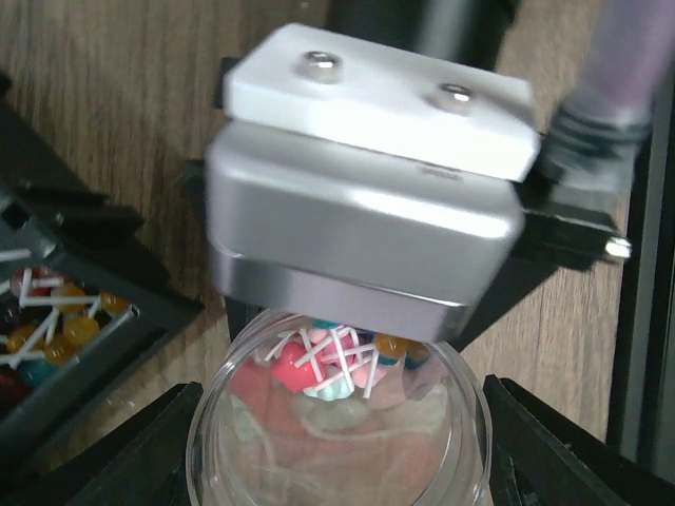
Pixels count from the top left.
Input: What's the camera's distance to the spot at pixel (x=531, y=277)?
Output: ~4.4 in.
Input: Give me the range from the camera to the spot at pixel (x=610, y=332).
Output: ~8.4 in.
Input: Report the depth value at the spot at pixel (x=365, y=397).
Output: ~6.9 in.
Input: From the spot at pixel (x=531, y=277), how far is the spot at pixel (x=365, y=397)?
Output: ~3.6 in.
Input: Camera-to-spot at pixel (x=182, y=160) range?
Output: ~7.9 in.
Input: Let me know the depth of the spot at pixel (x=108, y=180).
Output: ~7.9 in.
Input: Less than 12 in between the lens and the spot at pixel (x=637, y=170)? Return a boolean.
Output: True
